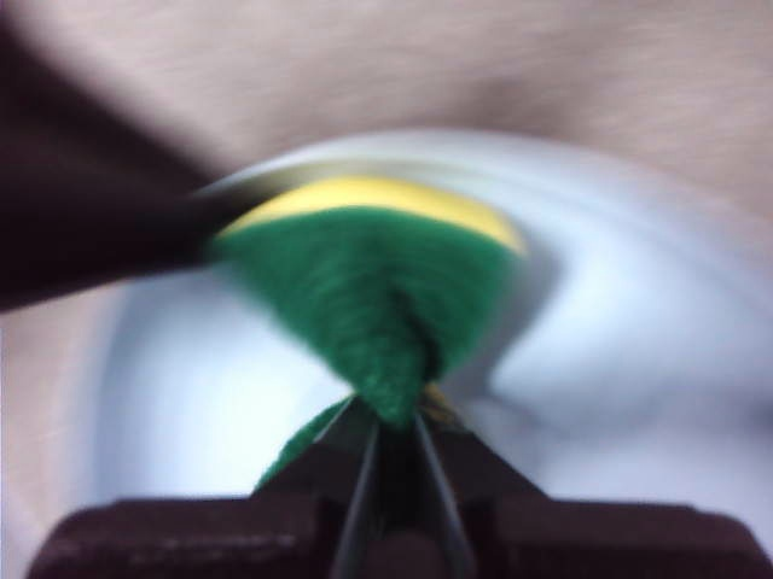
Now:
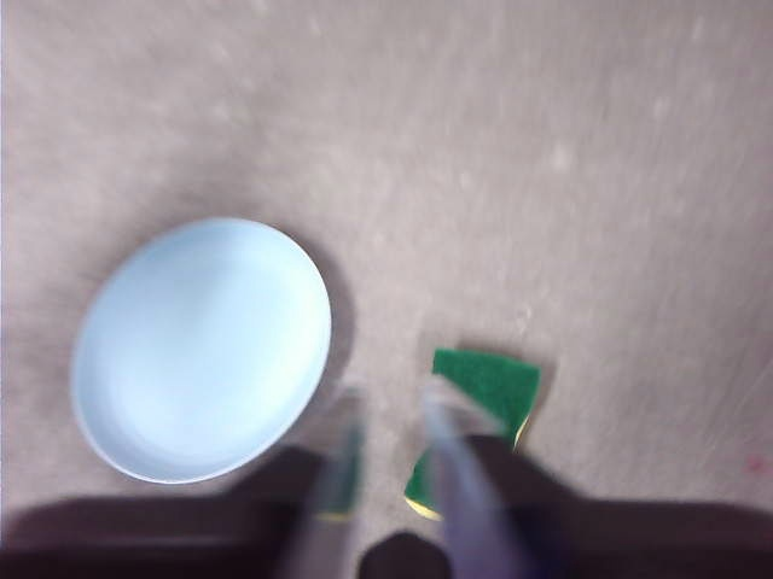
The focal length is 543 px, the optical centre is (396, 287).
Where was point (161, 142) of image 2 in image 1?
out of view
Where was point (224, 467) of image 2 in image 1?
hidden
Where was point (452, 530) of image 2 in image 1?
on the gripper
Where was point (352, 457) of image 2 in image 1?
on the gripper
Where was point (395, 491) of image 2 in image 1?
out of view
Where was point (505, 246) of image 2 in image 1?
out of view
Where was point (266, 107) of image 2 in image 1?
out of view
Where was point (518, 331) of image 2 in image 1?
out of view
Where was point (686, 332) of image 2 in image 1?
out of view
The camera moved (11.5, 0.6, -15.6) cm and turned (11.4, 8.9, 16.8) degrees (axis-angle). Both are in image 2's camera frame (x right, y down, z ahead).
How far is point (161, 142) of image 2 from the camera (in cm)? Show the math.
In image 1: out of view, so can't triangulate
Depth by eye ≈ 52.7 cm
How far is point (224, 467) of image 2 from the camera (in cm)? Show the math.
In image 1: hidden, so can't triangulate
Depth by eye ≈ 36.3 cm
